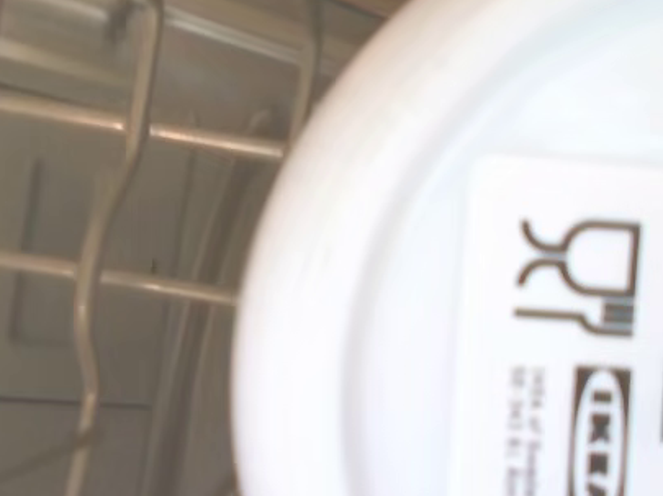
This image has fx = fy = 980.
> Could you estimate how far the white mug seen at (369, 298) is from the camera? No need to be exact. Reply in plain English.
110 mm, roughly.
> Say how much deeper the spot at pixel (53, 180) sits than the spot at pixel (383, 236). No need to be exact. Reply in plain English.
by 215 mm
> Of the spot at pixel (97, 226) and the spot at pixel (357, 406), which one is farther from the camera? Reply in plain English.
That's the spot at pixel (97, 226).
